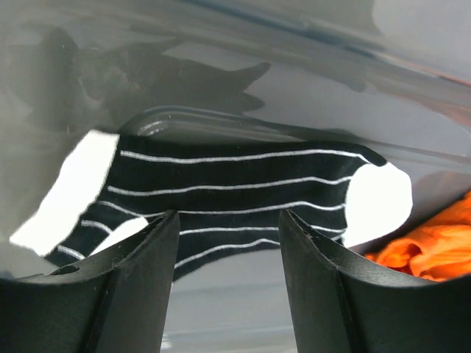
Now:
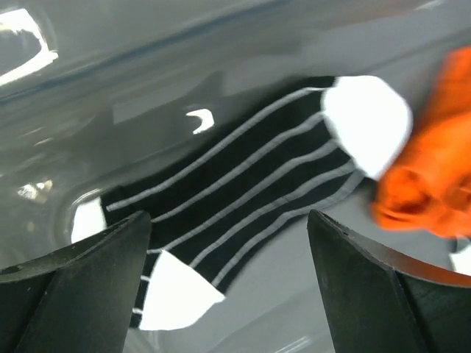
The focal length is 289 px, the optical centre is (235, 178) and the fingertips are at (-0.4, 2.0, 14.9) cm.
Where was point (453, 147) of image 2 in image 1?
[451, 245]
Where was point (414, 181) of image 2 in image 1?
[411, 256]
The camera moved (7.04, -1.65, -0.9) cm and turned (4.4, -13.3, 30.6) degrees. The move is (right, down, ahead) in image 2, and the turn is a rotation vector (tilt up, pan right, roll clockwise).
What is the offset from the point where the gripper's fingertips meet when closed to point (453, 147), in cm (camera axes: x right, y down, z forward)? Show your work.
Same point in image 1: (451, 245)
Lens distortion: small
Without the rotation = (451, 245) rotated by (-4.4, 13.3, -30.6) degrees = (592, 115)
Disparity in x = 592 - 453 = 139 px
Pixels from centre = 592 - 235 = 357 px
Depth = (focal length × move right - pixels from centre × move ahead) / disparity = (289 × 7.04 - 357 × (-0.9)) / 139 = (2034.56 - (-321.3)) / 139 = 2355.86 / 139 = 16.9 cm
Right of the camera ≈ 12.9 cm
Down from the camera ≈ -1.9 cm
From the fingertips = (right, down, depth) - fingertips = (12.9, -1.9, 16.9) - (-0.4, 2.0, 14.9) = (13.3, -3.9, 2.0) cm
Between the fingers? no
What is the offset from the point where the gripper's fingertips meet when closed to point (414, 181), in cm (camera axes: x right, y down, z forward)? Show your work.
Same point in image 1: (411, 256)
Lens distortion: small
Without the rotation = (411, 256) rotated by (-4.4, 13.3, -30.6) degrees = (548, 154)
Disparity in x = 548 - 414 = 134 px
Pixels from centre = 548 - 235 = 313 px
Depth = (focal length × move right - pixels from centre × move ahead) / disparity = (289 × 7.04 - 313 × (-0.9)) / 134 = (2034.56 - (-281.7)) / 134 = 2316.26 / 134 = 17.3 cm
Right of the camera ≈ 10.9 cm
Down from the camera ≈ 0.1 cm
From the fingertips = (right, down, depth) - fingertips = (10.9, 0.1, 17.3) - (-0.4, 2.0, 14.9) = (11.3, -1.9, 2.4) cm
Between the fingers? no
